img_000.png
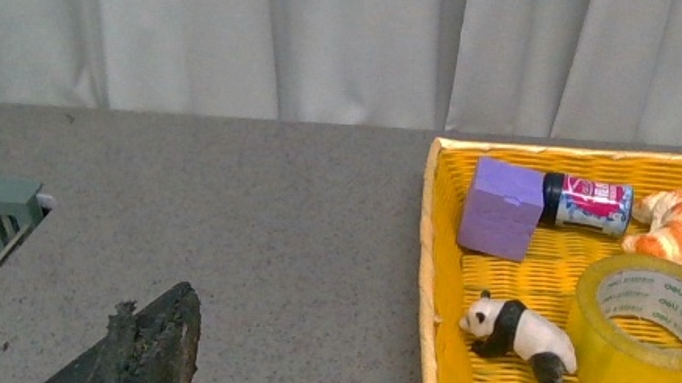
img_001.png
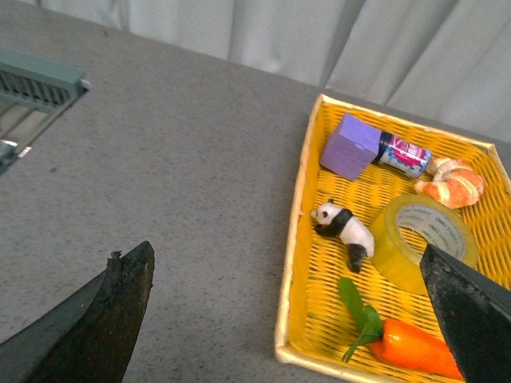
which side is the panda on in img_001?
right
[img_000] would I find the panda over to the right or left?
right
